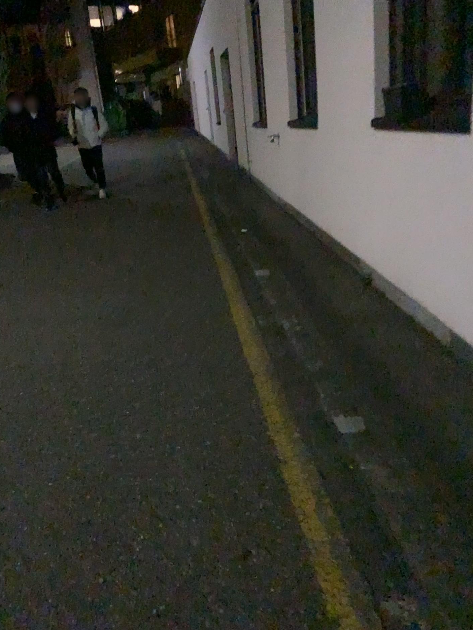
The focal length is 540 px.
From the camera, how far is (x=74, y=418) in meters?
2.54

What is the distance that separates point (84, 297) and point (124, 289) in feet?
1.03

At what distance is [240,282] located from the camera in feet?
13.7

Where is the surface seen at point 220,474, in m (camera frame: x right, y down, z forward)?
(-0.06, 0.62, 2.10)

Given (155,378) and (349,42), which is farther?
(349,42)

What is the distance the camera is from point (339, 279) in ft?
12.9

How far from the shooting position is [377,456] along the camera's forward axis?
206 centimetres

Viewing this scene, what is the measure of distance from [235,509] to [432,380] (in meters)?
1.13

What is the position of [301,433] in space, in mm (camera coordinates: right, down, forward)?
(279, 511, 2317)

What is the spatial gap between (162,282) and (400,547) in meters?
3.04

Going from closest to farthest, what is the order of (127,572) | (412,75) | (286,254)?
(127,572)
(412,75)
(286,254)

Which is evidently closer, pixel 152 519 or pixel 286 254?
pixel 152 519

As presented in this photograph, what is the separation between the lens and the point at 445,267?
8.93ft

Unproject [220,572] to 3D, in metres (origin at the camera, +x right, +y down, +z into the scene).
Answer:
(-0.05, 0.79, 1.67)

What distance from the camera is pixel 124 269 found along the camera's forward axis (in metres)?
4.69

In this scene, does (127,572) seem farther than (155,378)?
No

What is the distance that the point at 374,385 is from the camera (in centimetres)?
251

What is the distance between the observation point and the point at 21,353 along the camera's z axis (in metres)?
3.28

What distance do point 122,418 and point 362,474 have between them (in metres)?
1.13

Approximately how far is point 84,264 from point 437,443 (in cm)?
370

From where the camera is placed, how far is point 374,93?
3.25m

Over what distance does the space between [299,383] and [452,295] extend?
89cm

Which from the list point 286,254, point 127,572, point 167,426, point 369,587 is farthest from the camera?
point 286,254
